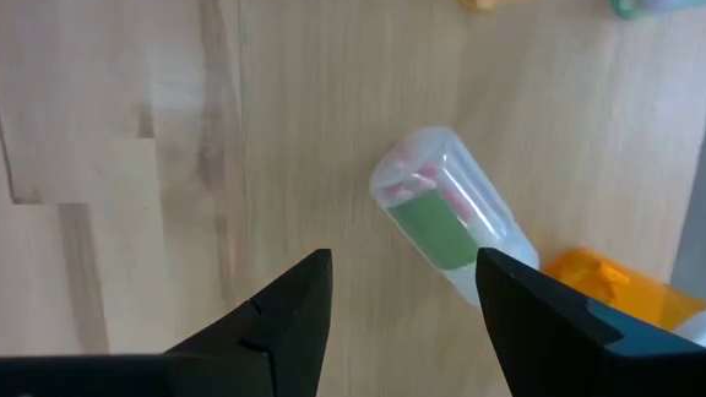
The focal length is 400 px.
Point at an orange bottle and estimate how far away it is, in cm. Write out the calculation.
Pixel: (590, 272)
Opposite edges: (556, 259), (689, 317)
Apparent size = sqrt((689 - 556)^2 + (317 - 259)^2) = 145 px
Actual size ≈ 5.6 cm
Depth = focal length * actual size / apparent size = 400 * 5.6 / 145 = 15.4 cm
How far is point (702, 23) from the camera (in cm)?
16.6
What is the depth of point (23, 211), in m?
0.258
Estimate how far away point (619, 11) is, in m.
0.153
